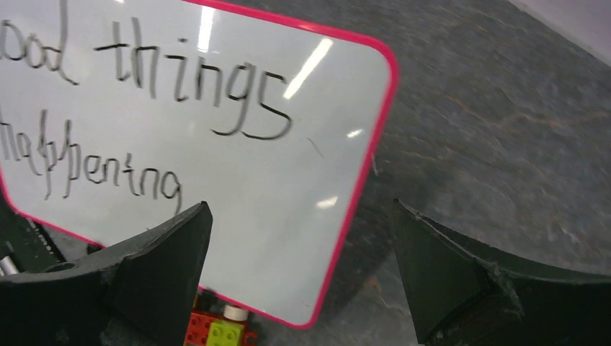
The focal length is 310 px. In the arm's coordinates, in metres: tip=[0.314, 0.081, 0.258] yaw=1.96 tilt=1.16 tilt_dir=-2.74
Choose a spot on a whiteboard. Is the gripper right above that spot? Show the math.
Whiteboard: at (179, 102)
Spot straight below the gripper: (310, 234)
Offset right in the image ≈ -0.109 m
Offset up in the image ≈ 0.106 m
Image right, in the arm's axes = (cos(yaw), sin(yaw)) = (cos(1.96), sin(1.96)) = (-0.379, 0.925)
Image up, in the arm's axes = (-sin(yaw), cos(yaw)) = (-0.925, -0.379)
Move = offset right × image right + offset up × image up = -0.109 × (-0.379, 0.925) + 0.106 × (-0.925, -0.379) = (-0.057, -0.141) m
New position = tip + move = (0.314, 0.081) + (-0.057, -0.141) = (0.257, -0.060) m
Distance to move = √((-0.057)² + (-0.141)²) = 0.152 m
Lined up (within 0.02 m)? 0.152 ≥ 0.02, so no
